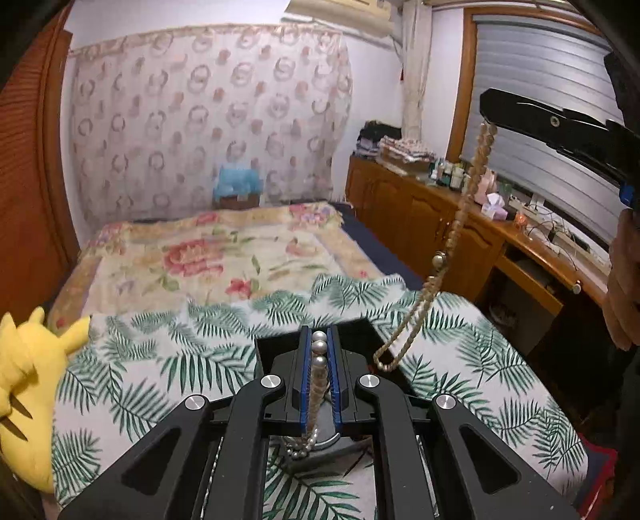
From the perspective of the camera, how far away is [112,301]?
61.3cm

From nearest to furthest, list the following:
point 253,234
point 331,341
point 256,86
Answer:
1. point 331,341
2. point 253,234
3. point 256,86

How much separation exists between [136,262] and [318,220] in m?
0.937

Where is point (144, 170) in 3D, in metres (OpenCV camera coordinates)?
(-1.321, -0.765, 1.387)

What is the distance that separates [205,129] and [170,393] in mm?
1847

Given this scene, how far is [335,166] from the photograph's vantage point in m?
2.060

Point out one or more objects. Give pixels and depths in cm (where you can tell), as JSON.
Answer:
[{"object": "leaf-print cloth", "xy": [168, 360], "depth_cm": 24.5}, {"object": "white pearl necklace", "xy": [319, 362]}, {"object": "black jewelry tray", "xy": [360, 332], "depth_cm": 27.3}, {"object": "wooden cabinet", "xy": [440, 212], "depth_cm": 132.7}, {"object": "yellow plush toy", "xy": [28, 384]}]

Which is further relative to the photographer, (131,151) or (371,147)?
(371,147)

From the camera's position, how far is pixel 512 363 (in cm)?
28.7

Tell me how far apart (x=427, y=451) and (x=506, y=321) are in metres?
1.601

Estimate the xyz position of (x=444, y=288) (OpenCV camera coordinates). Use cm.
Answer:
(76.8, 10.0, 137.7)

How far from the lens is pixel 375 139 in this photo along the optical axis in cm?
179.0

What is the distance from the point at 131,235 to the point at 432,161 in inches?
77.62

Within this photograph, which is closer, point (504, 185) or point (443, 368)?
point (443, 368)

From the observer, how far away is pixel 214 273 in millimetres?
847

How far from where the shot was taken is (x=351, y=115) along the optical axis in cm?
181.3

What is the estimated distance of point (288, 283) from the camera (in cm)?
85.0

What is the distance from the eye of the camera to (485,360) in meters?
0.299
